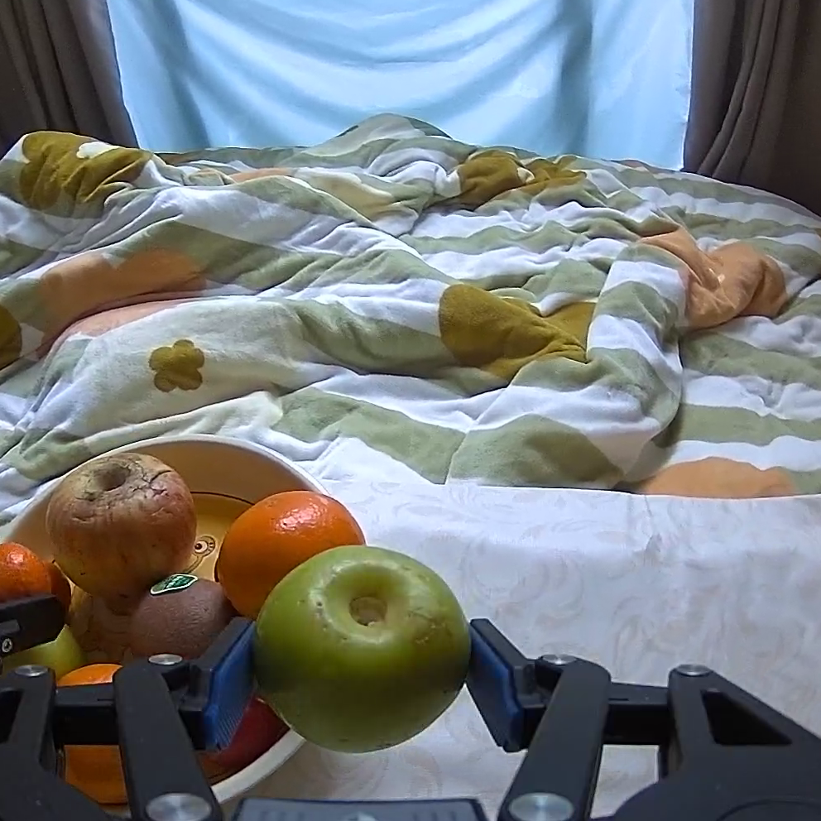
**Question:** Test: the green apple seen at (360, 646) width greater than 0.02 m?
**Answer:** yep

**Question:** Say how far the green apple seen at (360, 646) is from the bowl seen at (227, 474).
**Answer:** 0.212 m

**Question:** quick check: the bowl seen at (227, 474) or the kiwi seen at (176, 620) closer to cam?
**Answer:** the kiwi

